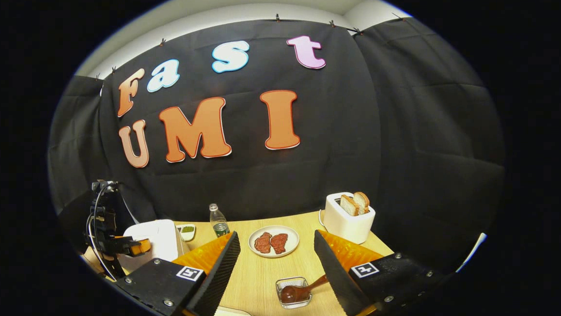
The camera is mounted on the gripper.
Looking through the camera, the light wooden table at (x=262, y=282) is about 308 millimeters away.
Point (x=283, y=138) sits 682 millimeters from the camera.
Of the two, point (x=365, y=169) and point (x=281, y=60), the one nearest the camera is point (x=281, y=60).
